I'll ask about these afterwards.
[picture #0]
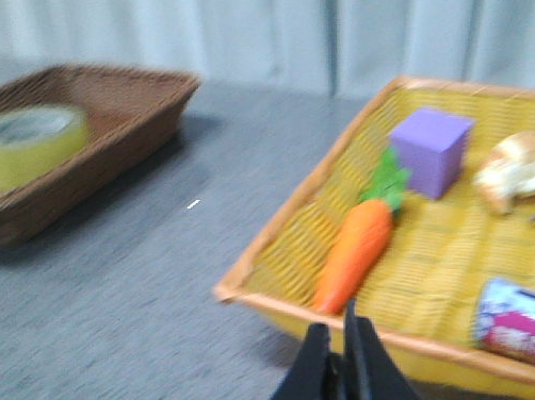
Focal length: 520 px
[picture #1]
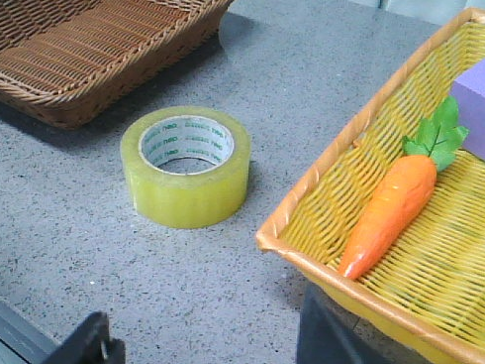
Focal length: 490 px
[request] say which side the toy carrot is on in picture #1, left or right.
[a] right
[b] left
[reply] a
